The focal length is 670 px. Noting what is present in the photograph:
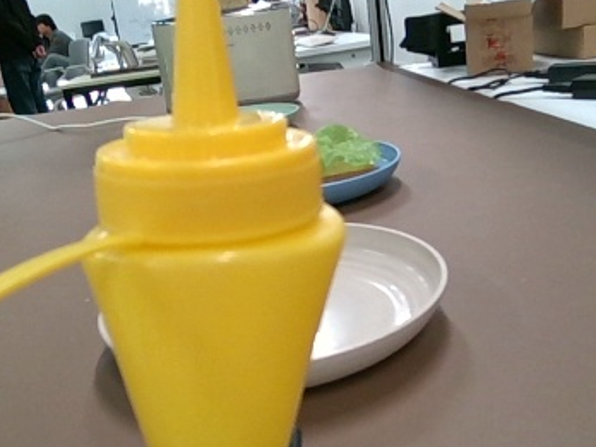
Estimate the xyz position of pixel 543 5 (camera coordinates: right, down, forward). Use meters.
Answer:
(0.535, -0.474, 1.441)

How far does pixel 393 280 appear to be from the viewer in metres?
0.402

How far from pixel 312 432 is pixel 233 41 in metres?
0.972

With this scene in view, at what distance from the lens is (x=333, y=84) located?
4.694 ft

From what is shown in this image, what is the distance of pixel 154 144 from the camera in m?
0.101

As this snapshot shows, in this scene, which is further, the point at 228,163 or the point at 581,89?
the point at 581,89

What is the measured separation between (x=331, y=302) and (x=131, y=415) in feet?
0.441

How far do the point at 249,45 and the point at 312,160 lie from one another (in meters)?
1.109

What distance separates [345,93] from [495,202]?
2.548 ft

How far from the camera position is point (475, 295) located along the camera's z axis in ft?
1.296

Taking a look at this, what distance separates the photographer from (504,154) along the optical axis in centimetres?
70.1

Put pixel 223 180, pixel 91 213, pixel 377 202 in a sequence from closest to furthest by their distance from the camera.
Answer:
1. pixel 223 180
2. pixel 377 202
3. pixel 91 213

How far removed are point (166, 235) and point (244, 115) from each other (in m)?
0.024

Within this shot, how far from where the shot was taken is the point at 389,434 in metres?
0.282

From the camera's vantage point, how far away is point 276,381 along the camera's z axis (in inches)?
4.13

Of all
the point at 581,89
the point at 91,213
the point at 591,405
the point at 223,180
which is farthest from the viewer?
the point at 581,89

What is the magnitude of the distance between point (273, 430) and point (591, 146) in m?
0.673

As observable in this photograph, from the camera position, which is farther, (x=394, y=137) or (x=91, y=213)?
(x=394, y=137)

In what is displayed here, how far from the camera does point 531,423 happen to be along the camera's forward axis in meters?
0.275

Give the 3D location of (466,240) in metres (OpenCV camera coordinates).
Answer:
(0.123, 0.012, 0.483)

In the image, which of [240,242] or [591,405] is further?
[591,405]

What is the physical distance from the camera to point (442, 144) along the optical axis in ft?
2.554

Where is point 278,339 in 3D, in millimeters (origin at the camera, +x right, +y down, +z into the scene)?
(-3, 18, 102)
